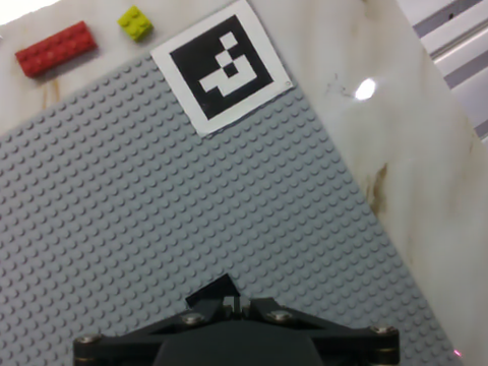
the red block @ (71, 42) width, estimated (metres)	0.017
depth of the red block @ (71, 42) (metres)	0.288
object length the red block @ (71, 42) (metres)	0.047
